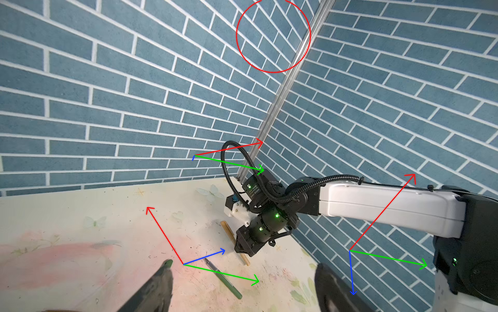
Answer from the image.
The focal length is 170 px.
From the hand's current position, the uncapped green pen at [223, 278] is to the left.
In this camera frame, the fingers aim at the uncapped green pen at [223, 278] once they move down.
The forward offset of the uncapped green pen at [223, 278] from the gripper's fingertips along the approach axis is 216 mm.
